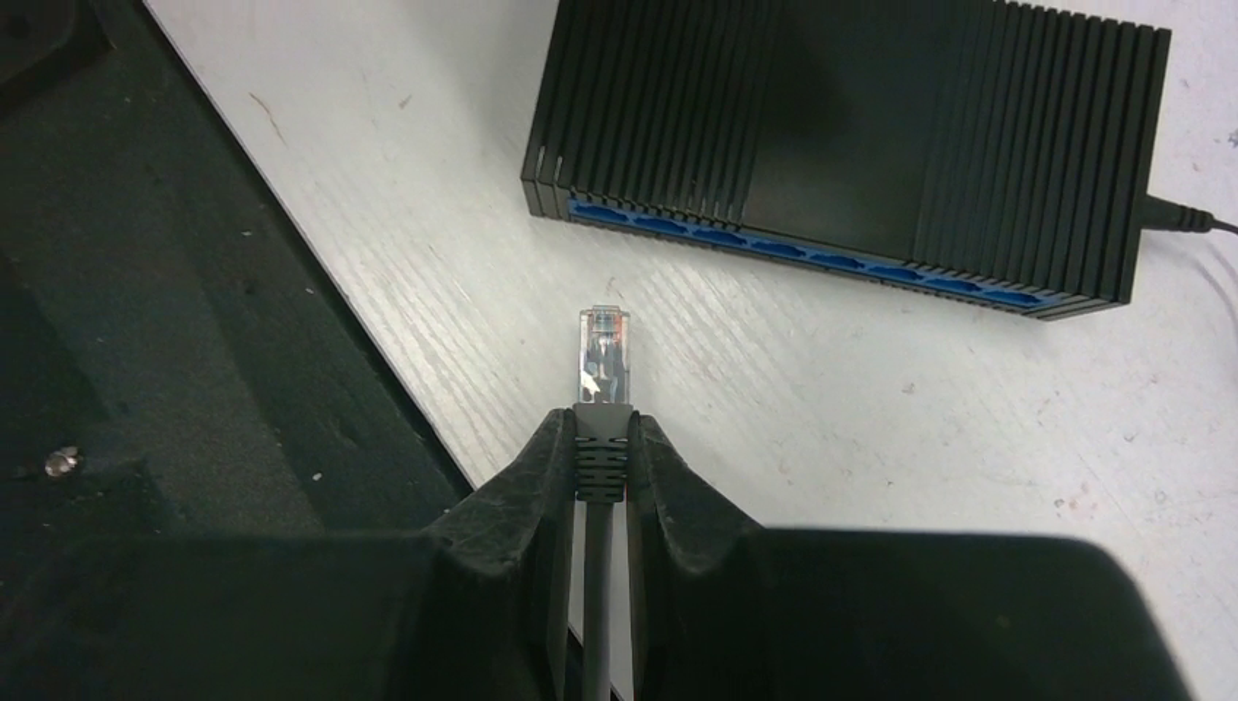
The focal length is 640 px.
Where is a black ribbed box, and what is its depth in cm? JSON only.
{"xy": [900, 142], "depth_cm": 14.2}
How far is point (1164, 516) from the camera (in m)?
0.16
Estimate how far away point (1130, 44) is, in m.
0.14
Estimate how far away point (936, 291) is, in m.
0.16
